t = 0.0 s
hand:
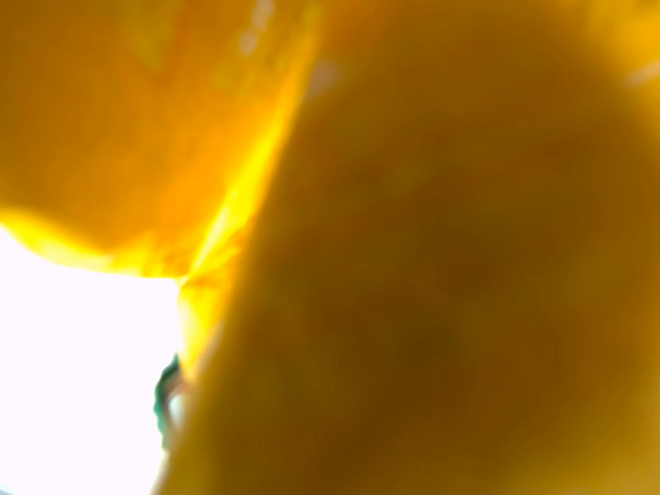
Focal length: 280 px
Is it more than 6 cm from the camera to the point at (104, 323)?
yes

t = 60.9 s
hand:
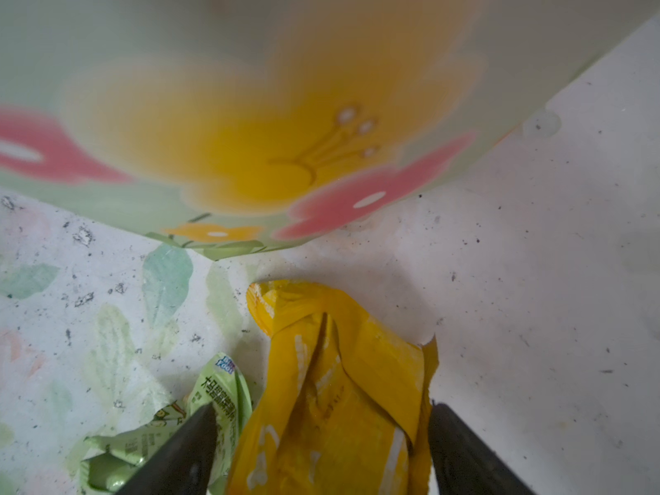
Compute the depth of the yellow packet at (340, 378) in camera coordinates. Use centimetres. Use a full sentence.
The depth of the yellow packet at (340, 378) is 11.2 cm.

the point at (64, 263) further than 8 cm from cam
yes

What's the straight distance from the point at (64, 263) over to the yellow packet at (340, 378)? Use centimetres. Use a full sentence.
The straight-line distance between the point at (64, 263) and the yellow packet at (340, 378) is 18.2 cm.

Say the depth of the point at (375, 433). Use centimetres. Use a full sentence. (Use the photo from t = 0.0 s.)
The camera sees the point at (375, 433) at a depth of 4.8 cm.

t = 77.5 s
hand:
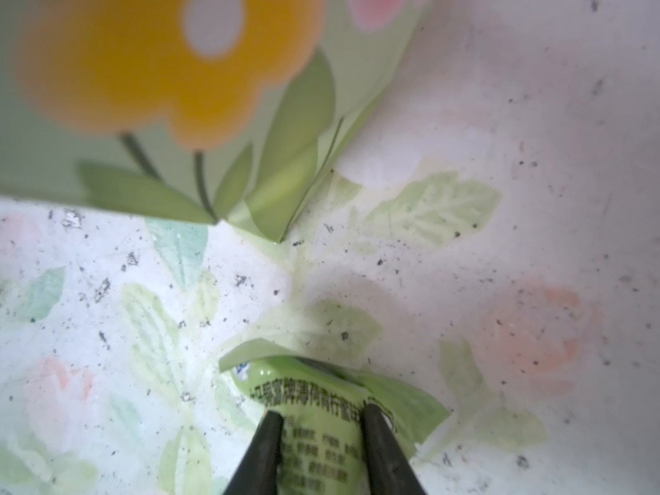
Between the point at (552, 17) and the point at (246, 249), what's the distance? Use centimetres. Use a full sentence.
The Euclidean distance from the point at (552, 17) to the point at (246, 249) measures 15.3 cm.

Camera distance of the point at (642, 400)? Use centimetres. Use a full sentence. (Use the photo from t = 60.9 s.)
Judging by eye, the point at (642, 400) is 20.7 cm from the camera.

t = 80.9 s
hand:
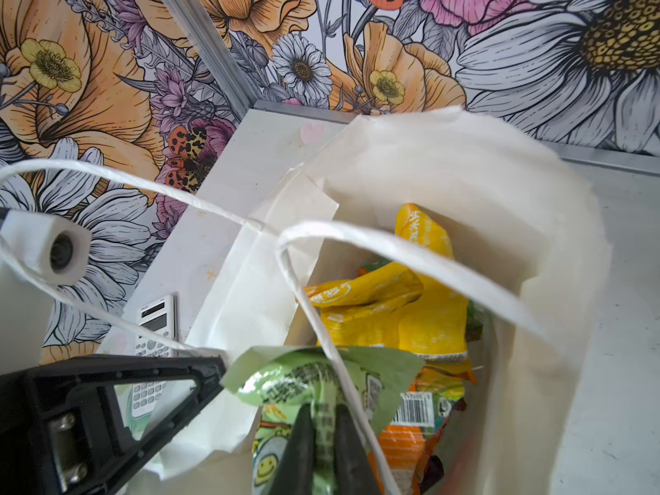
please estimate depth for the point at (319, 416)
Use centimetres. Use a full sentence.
The point at (319, 416) sits 8.0 cm from the camera.

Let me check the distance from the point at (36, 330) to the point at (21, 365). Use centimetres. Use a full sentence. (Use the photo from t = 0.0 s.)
The direct distance between the point at (36, 330) and the point at (21, 365) works out to 2.8 cm.

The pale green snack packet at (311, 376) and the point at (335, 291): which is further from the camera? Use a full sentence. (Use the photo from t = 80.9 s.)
For the pale green snack packet at (311, 376) versus the point at (335, 291), the deeper object is the point at (335, 291).

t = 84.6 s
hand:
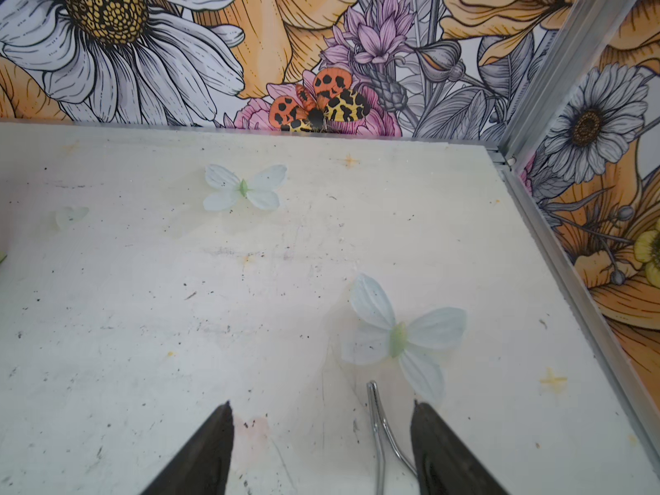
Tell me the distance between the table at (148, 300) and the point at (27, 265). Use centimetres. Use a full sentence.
The segment joining the table at (148, 300) and the point at (27, 265) has a length of 13.2 cm.

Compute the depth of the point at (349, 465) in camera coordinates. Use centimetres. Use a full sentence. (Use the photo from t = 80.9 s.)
The point at (349, 465) lies at roughly 6.4 cm from the camera.

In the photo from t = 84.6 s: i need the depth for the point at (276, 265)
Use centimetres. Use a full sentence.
The point at (276, 265) has a depth from the camera of 27.4 cm.

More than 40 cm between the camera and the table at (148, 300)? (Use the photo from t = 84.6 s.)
no

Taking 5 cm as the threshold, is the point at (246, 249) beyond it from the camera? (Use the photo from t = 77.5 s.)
yes

